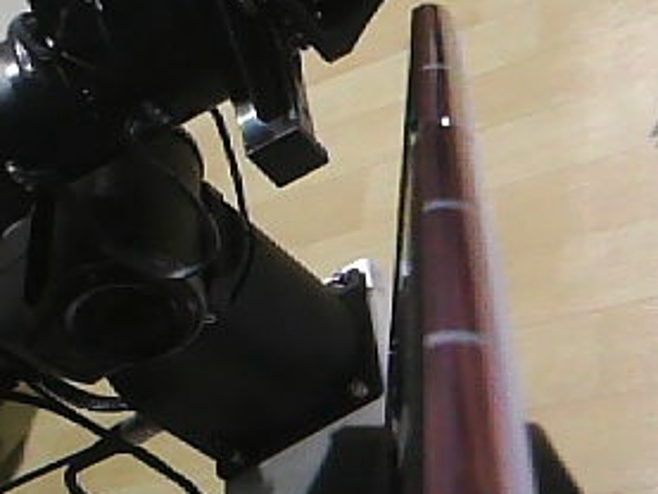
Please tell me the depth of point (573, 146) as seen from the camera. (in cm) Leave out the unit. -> 155.1
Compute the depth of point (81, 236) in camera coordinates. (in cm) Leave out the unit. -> 46.8
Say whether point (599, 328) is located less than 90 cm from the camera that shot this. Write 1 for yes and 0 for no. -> 0
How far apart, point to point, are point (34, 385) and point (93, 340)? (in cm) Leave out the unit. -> 5.7
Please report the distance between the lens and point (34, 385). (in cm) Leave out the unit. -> 53.9
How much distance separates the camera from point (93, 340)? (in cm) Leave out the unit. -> 49.8
